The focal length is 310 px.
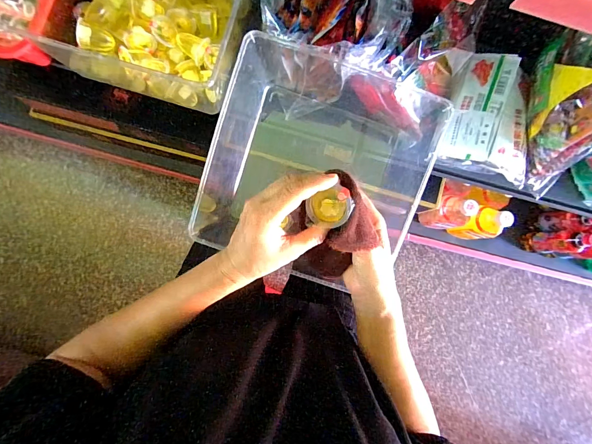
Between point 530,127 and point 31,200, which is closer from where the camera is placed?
point 530,127

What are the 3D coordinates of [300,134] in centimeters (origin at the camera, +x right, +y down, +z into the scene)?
(1.0, -16.2, 58.1)

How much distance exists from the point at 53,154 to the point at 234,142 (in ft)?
3.090

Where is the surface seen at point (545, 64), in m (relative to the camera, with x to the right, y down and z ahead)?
(0.404, -0.255, 0.506)

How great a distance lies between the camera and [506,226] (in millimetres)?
821

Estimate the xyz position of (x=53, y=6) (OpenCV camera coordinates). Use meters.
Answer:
(-0.380, -0.338, 0.495)

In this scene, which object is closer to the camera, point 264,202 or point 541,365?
point 264,202

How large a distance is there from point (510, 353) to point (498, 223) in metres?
0.632

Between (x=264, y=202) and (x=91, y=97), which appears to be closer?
(x=264, y=202)

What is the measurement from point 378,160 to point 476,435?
3.855ft

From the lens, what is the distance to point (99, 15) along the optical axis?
1.666 ft

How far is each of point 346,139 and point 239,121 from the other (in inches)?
8.04

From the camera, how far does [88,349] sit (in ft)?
1.033

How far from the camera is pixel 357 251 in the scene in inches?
12.53

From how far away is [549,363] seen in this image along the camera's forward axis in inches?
45.82

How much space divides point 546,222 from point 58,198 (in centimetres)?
156.0

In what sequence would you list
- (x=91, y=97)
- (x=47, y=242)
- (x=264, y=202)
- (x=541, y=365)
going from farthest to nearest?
(x=541, y=365)
(x=47, y=242)
(x=91, y=97)
(x=264, y=202)

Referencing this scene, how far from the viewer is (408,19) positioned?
1.524ft

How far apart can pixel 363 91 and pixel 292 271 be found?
1.043ft

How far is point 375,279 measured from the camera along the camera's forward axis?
1.091 feet

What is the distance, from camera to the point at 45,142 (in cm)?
107.8

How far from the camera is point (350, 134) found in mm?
581

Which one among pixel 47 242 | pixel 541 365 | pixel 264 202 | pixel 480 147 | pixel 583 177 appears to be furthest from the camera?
pixel 541 365
